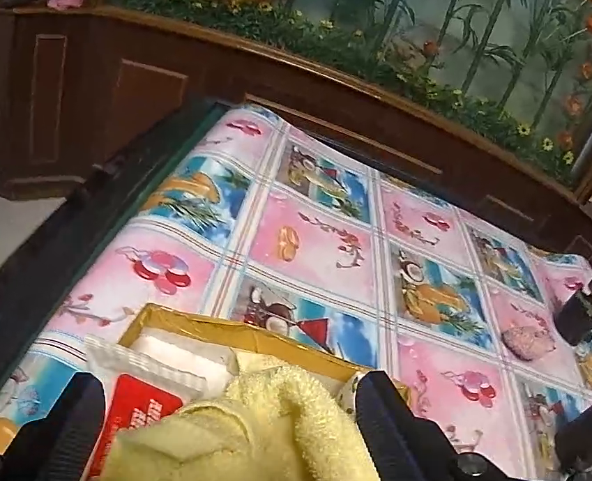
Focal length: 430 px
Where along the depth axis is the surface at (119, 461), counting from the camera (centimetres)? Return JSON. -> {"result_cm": 14.7}
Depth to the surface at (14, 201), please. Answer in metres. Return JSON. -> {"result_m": 1.310}
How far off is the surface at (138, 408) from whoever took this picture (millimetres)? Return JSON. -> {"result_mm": 176}
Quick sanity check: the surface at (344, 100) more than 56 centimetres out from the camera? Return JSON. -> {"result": true}
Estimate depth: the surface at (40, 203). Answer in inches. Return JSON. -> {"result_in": 53.5}
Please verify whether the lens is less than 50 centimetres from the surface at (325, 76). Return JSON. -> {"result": false}
